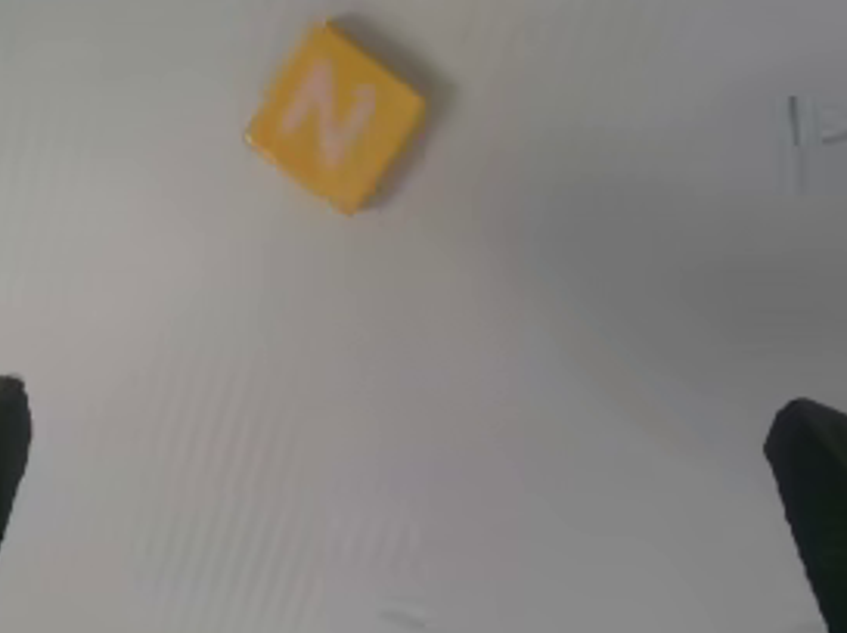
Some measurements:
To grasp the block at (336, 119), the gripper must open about 3.0 centimeters.
